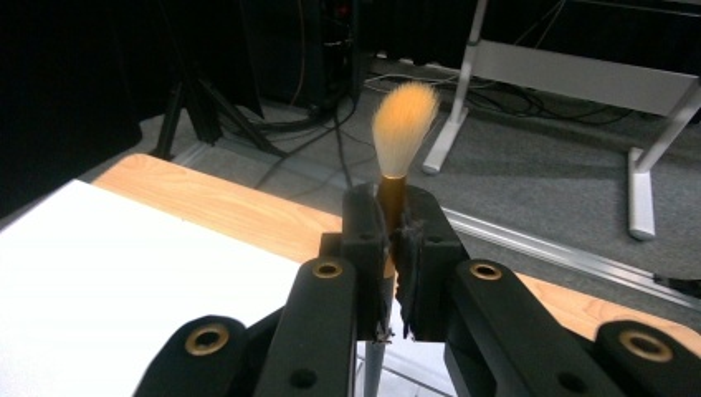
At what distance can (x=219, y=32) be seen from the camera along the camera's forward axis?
133.3 centimetres

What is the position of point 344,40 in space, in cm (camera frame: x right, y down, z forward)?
(-2.3, -70.6, 160.9)

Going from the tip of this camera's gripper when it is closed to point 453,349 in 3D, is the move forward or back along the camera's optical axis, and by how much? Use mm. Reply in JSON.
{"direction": "back", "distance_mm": 38}

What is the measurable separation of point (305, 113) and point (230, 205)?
129.9cm

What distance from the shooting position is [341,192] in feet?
4.54

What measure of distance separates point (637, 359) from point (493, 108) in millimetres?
1899

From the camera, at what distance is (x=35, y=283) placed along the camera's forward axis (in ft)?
1.31

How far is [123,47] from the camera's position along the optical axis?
1255 mm

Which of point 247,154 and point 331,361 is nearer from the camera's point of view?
point 331,361

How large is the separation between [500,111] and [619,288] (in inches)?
37.84

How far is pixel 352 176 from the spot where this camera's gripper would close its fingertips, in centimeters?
134.3

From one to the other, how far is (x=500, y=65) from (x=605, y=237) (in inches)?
29.25

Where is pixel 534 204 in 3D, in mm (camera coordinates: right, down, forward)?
(693, 24, 1340)

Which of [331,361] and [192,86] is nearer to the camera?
[331,361]

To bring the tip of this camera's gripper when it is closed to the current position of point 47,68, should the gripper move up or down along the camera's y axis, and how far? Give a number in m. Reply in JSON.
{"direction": "up", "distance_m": 0.376}

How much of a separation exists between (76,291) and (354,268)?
0.45 metres

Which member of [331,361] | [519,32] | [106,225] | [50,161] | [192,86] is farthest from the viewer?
[519,32]

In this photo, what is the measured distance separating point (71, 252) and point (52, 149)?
91.8 cm

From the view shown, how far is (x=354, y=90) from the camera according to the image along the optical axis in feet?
5.67

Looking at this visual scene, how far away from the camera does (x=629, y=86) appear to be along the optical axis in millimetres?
1271

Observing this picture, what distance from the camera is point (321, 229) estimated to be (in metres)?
0.48

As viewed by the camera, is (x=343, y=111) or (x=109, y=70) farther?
(x=343, y=111)

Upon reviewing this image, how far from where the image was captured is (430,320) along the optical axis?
8.1 centimetres

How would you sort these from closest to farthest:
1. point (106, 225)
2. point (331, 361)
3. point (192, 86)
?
point (331, 361) → point (106, 225) → point (192, 86)

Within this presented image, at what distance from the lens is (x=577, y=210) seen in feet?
4.32

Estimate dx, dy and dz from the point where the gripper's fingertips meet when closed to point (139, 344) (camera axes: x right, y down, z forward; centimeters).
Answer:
(-21.6, 13.8, 23.8)

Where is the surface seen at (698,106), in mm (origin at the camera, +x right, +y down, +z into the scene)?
(1165, -305, 1196)
